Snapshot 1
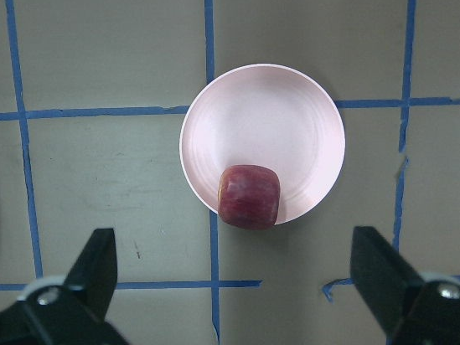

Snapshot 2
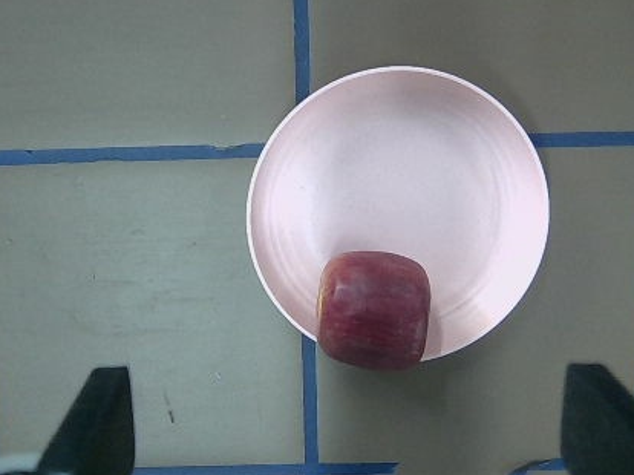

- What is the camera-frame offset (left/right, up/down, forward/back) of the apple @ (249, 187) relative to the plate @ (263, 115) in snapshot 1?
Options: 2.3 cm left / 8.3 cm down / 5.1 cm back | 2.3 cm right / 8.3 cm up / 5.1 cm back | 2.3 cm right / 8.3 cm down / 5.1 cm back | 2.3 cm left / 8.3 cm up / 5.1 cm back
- 2.3 cm left / 8.3 cm down / 5.1 cm back
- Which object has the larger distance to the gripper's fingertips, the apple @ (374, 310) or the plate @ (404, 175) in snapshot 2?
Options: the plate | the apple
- the plate
